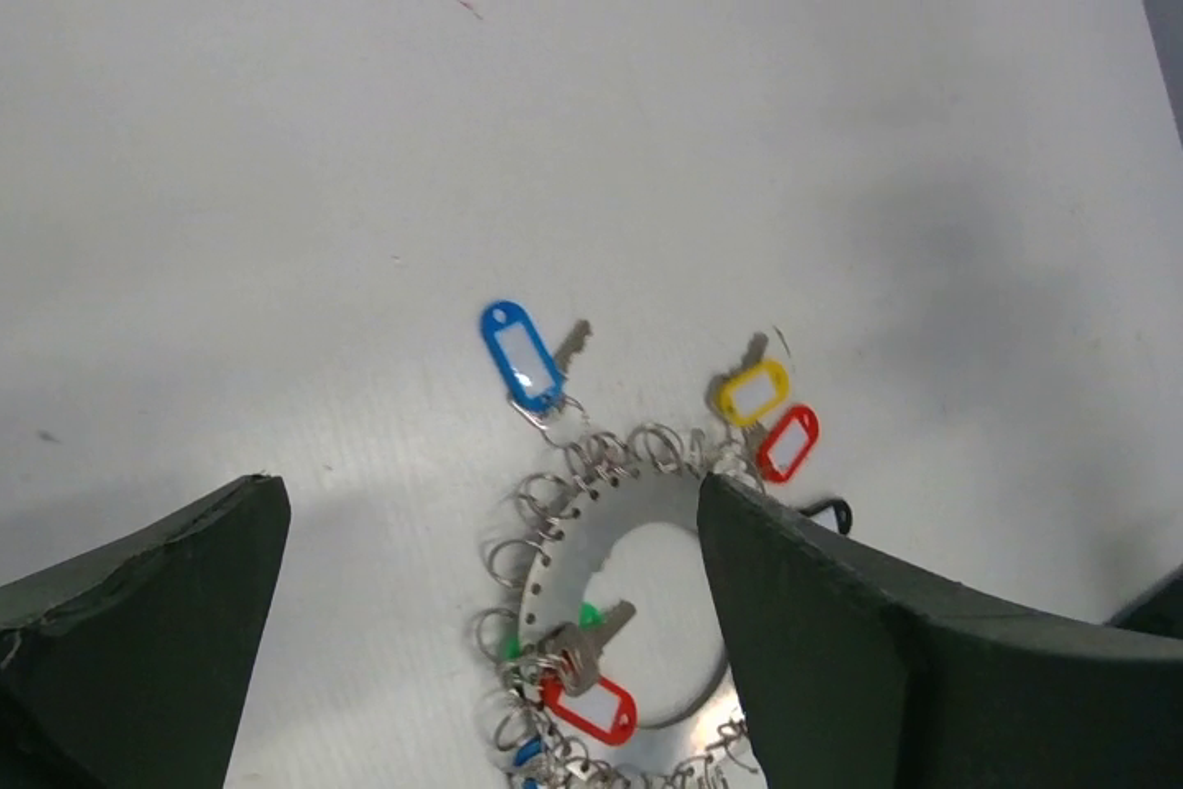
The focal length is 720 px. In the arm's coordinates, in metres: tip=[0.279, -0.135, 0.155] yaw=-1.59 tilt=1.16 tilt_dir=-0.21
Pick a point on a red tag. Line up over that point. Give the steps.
Red tag: pixel (792, 436)
Going straight down, the gripper lands at: (355, 526)
Error right in the image: about 0.213 m
Error up in the image: about 0.050 m
Image right, in the arm's axes = (cos(yaw), sin(yaw)) = (cos(-1.59), sin(-1.59)) = (-0.019, -1.000)
Image up, in the arm's axes = (-sin(yaw), cos(yaw)) = (1.000, -0.019)
Move = error right * image right + error up * image up = 0.213 * (-0.019, -1.000) + 0.050 * (1.000, -0.019) = (0.046, -0.214) m
New position = tip + move = (0.279, -0.135) + (0.046, -0.214) = (0.325, -0.349) m
Distance to move = sqrt(0.046^2 + (-0.214)^2) = 0.219 m
Lined up before moving (within 0.02 m)? 0.219 >= 0.02, so no
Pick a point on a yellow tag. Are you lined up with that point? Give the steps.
Yellow tag: pixel (754, 393)
Going straight down, the gripper lands at: (355, 526)
Error right in the image: about 0.189 m
Error up in the image: about 0.068 m
Image right, in the arm's axes = (cos(yaw), sin(yaw)) = (cos(-1.59), sin(-1.59)) = (-0.019, -1.000)
Image up, in the arm's axes = (-sin(yaw), cos(yaw)) = (1.000, -0.019)
Move = error right * image right + error up * image up = 0.189 * (-0.019, -1.000) + 0.068 * (1.000, -0.019) = (0.064, -0.190) m
New position = tip + move = (0.279, -0.135) + (0.064, -0.190) = (0.343, -0.325) m
Distance to move = sqrt(0.064^2 + (-0.190)^2) = 0.200 m
Lined up (within 0.02 m)? 0.200 >= 0.02, so no
